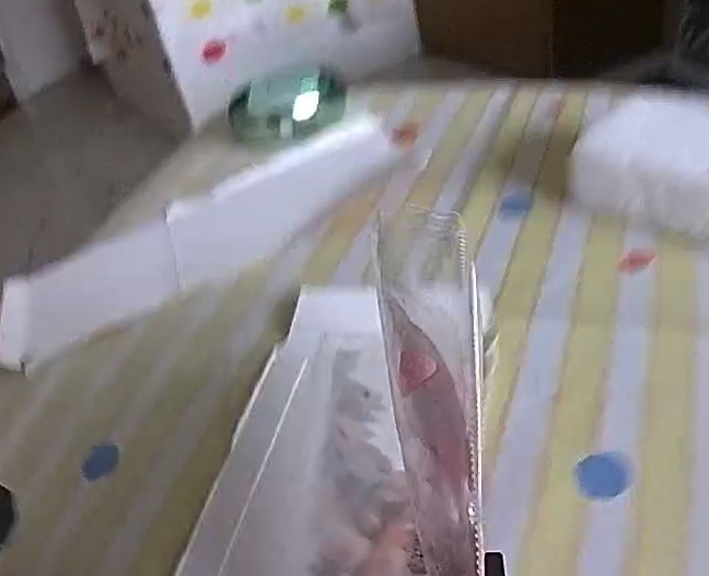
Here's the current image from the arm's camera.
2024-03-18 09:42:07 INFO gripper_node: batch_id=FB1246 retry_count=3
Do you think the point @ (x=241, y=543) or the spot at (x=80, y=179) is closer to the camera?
point @ (x=241, y=543)
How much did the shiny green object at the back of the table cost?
Can't tell from the photo.
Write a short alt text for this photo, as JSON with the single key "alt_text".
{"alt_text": "A blurry view of a striped, dotted tablecloth with white items, a clear plastic piece and a shiny green object on it."}
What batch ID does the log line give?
FB1246
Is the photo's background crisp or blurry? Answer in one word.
Blurry
